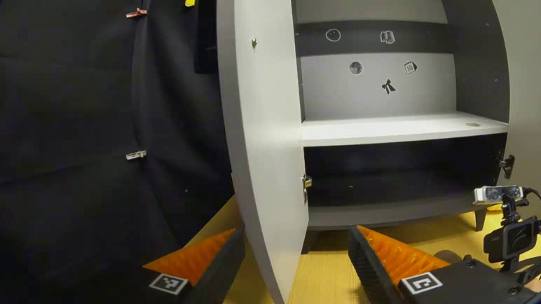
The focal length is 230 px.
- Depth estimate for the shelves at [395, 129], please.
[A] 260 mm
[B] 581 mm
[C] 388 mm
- [C]
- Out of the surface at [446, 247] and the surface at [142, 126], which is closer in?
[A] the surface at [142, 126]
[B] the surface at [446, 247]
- [B]
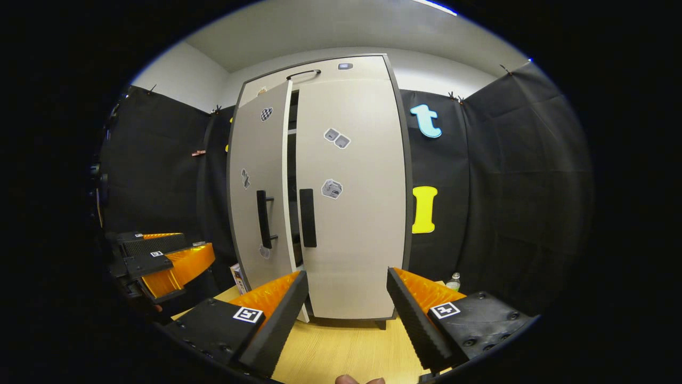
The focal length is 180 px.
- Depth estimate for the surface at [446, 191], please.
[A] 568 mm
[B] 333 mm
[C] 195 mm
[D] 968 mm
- [D]
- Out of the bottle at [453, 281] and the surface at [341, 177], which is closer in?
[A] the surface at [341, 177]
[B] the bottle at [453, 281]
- [A]
